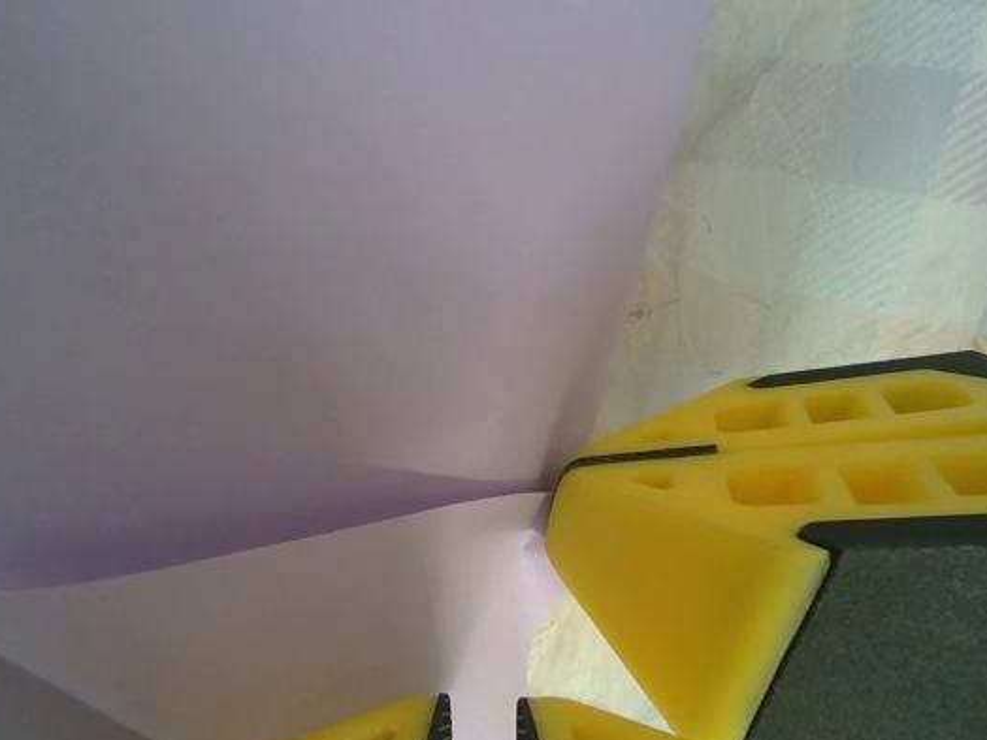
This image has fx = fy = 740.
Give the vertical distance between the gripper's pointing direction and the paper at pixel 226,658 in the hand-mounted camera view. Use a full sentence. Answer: Measured in the wrist cam image, the paper at pixel 226,658's vertical distance from the end effector's aim line is 1.8 cm up.
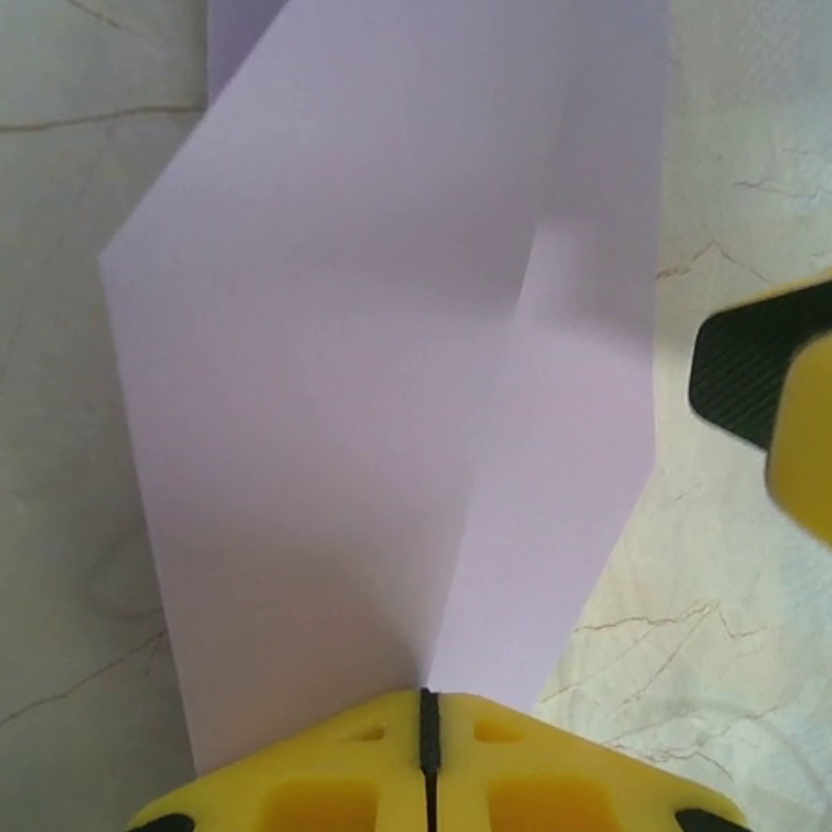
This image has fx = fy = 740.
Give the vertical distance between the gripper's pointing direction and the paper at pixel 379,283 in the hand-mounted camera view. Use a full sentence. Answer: Measured in the wrist cam image, the paper at pixel 379,283's vertical distance from the end effector's aim line is 5.0 cm up.
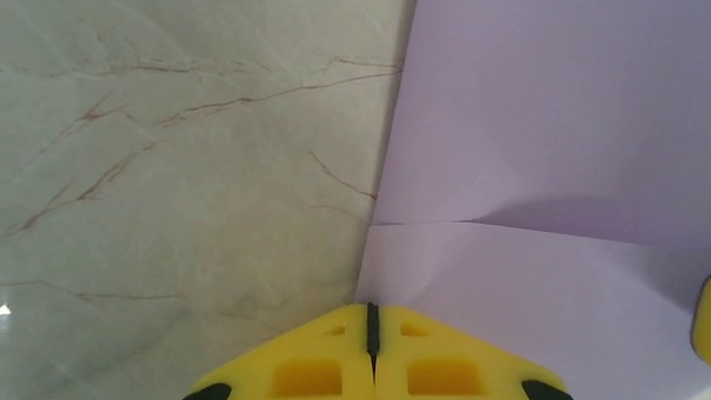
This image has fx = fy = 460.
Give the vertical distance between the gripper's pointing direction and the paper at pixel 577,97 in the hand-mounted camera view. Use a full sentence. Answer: Measured in the wrist cam image, the paper at pixel 577,97's vertical distance from the end effector's aim line is 4.0 cm up.
